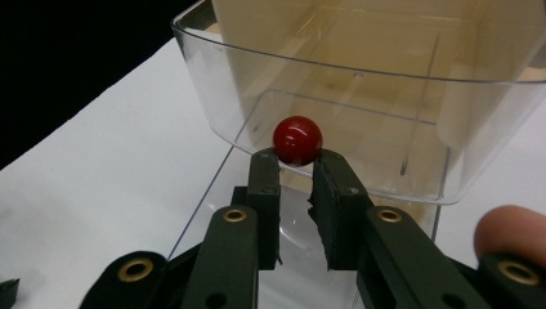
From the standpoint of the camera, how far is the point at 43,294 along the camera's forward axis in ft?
0.696

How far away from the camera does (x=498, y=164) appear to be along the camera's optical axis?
0.767ft

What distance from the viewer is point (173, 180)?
267 mm

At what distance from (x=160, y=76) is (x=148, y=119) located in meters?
0.088

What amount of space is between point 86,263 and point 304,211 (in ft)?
0.591

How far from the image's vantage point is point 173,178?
26.9cm

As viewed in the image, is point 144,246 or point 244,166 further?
point 244,166

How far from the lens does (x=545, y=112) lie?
26.2cm

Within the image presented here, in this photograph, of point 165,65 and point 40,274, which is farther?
point 165,65

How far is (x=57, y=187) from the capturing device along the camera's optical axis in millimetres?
279

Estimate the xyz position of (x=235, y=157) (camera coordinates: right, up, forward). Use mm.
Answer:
(-37, -3, 276)

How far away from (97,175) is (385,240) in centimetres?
30.1

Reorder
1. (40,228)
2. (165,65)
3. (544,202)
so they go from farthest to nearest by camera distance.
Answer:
1. (165,65)
2. (40,228)
3. (544,202)

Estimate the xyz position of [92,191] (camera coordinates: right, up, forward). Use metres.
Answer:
(-0.176, -0.036, 0.271)

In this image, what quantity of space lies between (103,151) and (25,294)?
0.470 ft

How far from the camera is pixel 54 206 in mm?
264

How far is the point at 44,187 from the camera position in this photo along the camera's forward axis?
28.1 cm
